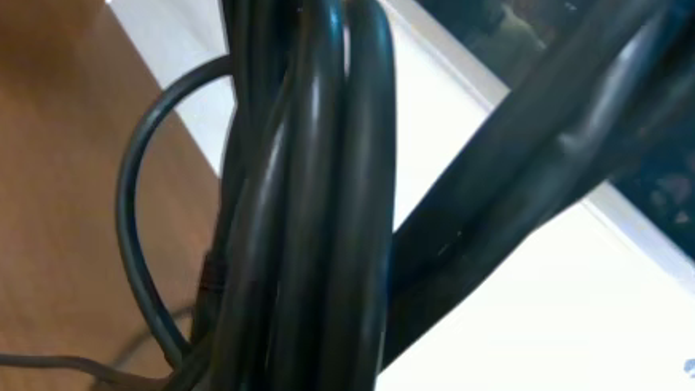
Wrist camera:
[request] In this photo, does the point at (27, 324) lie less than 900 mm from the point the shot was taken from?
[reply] Yes
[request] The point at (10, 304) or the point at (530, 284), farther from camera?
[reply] point at (530, 284)
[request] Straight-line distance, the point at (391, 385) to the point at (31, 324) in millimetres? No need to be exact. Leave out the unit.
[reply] 430
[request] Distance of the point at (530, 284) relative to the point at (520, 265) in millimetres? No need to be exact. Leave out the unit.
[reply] 22
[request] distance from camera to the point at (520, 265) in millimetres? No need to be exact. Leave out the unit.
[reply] 590
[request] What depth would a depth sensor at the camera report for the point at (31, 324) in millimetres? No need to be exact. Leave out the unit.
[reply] 435
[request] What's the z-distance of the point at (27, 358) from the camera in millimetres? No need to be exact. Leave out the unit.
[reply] 413
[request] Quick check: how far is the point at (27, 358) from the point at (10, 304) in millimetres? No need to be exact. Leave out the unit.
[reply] 57
